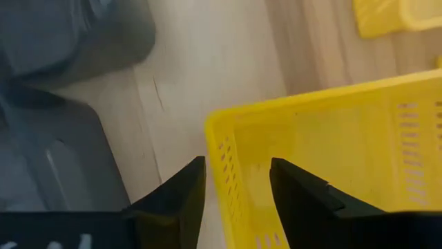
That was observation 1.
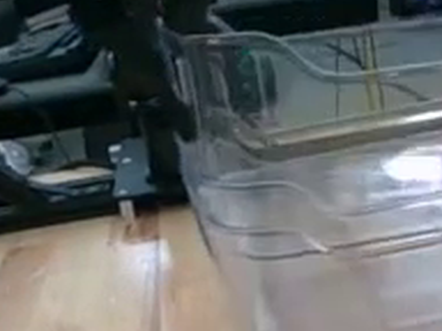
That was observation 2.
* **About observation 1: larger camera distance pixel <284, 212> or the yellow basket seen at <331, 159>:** The yellow basket seen at <331, 159>
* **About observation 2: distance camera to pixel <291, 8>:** 1032 millimetres
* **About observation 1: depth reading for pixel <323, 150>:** 176 millimetres
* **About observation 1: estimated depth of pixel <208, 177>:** 178 millimetres
